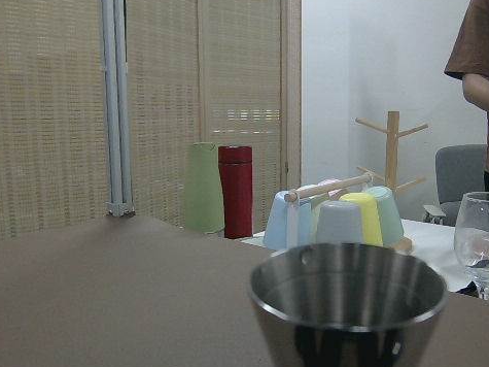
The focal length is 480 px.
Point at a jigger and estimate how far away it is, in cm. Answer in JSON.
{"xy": [354, 366], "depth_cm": 16.7}
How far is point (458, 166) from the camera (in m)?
2.08
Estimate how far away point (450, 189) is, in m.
2.10
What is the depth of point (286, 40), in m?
1.92
